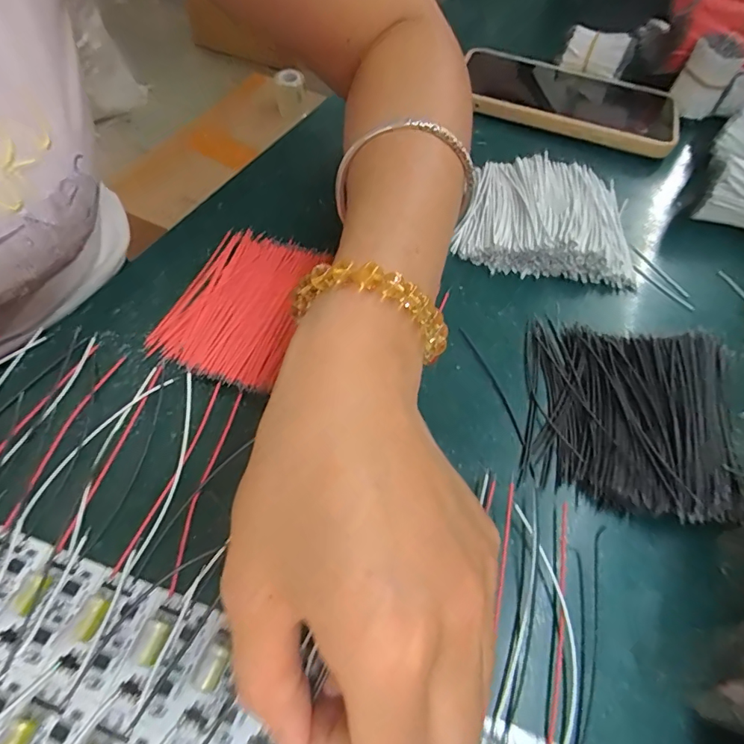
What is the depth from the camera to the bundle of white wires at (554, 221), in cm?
28.4
